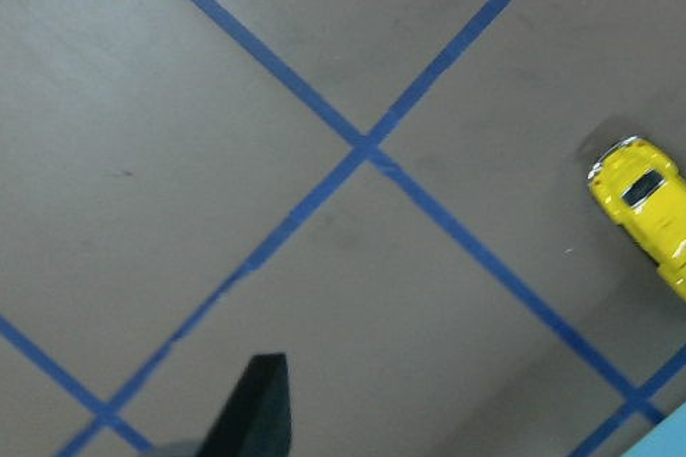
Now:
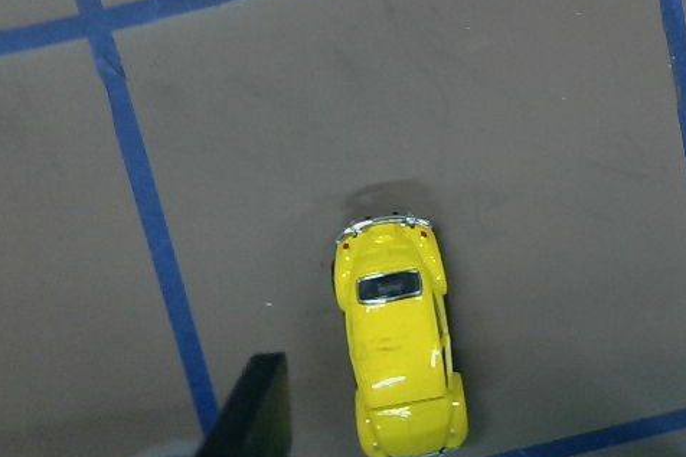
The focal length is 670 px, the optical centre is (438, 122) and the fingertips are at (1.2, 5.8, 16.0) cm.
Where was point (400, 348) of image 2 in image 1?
[675, 219]
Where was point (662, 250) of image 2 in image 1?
out of view
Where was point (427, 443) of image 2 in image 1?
out of view
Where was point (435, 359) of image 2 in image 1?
out of view
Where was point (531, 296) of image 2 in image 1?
out of view
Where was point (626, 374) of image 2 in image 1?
out of view
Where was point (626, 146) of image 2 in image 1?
out of view
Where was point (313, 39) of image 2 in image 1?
[495, 72]
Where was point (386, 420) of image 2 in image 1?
out of view
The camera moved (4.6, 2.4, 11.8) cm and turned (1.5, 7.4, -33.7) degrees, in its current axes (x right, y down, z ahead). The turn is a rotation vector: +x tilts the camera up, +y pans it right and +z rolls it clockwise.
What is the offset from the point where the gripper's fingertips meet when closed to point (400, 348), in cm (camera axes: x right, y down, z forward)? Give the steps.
Same point in image 1: (675, 219)
Lens distortion: small
With the camera's turn undone = (675, 219) rotated by (-1.5, -7.4, 33.7) degrees = (492, 321)
Parallax in x = 492 - 400 = 92 px
Pixels from centre = 492 - 438 = 54 px
Depth = (focal length × move right - pixels from centre × move ahead) / parallax = (670 × 4.6 - 54 × 11.8) / 92 = (3082 - 637.2) / 92 = 2444.8 / 92 = 26.6 cm
Right of the camera = (x - centre x) × depth / focal length = (400 - 438) × 26.6 / 670 = -1.5 cm
Down from the camera = (y - centre y) × depth / focal length = (348 - 122) × 26.6 / 670 = 9.0 cm
From the fingertips = (right, down, depth) - fingertips = (-1.5, 9.0, 26.6) - (1.2, 5.8, 16.0) = (-2.7, 3.2, 10.6) cm
Between the fingers? no
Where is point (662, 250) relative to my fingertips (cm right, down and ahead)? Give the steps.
Same point in image 1: out of view, so can't triangulate
Depth ≈ 30.5 cm
Right of the camera = (x - centre x) × depth / focal length = (662 - 438) × 30.5 / 670 = 10.2 cm
Down from the camera = (y - centre y) × depth / focal length = (250 - 122) × 30.5 / 670 = 5.8 cm
From the fingertips = (right, down, depth) - fingertips = (10.2, 5.8, 30.5) - (1.2, 5.8, 16.0) = (9.0, 0.0, 14.5) cm
Between the fingers? no
